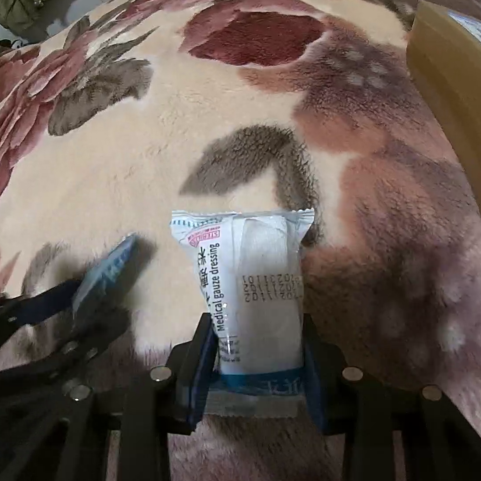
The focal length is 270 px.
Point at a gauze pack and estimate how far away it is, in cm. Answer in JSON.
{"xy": [245, 260], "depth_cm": 9.9}
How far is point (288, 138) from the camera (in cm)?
16.3
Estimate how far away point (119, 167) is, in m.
0.19
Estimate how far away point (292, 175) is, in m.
0.15
